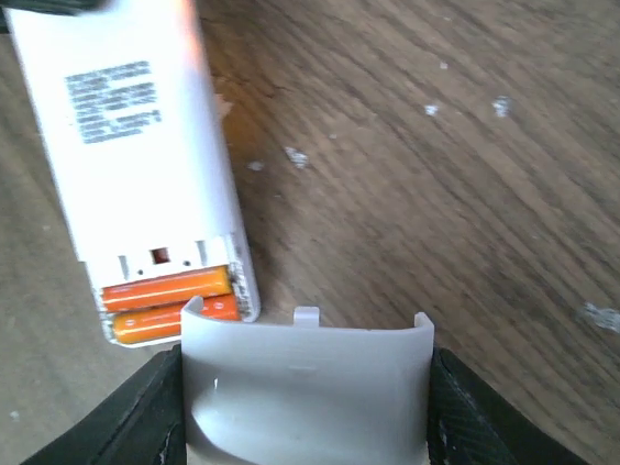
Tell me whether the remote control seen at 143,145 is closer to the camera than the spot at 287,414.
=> No.
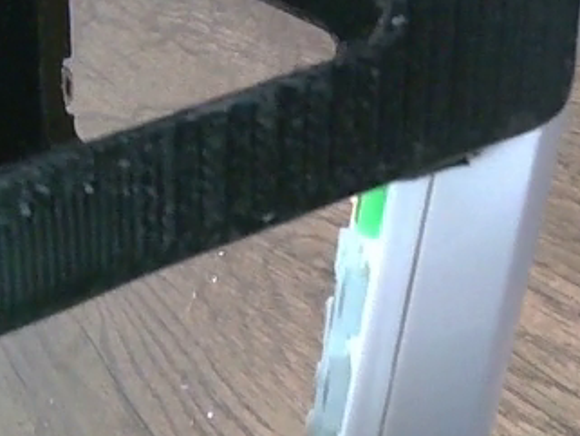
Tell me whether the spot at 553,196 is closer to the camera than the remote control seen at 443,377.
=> No.
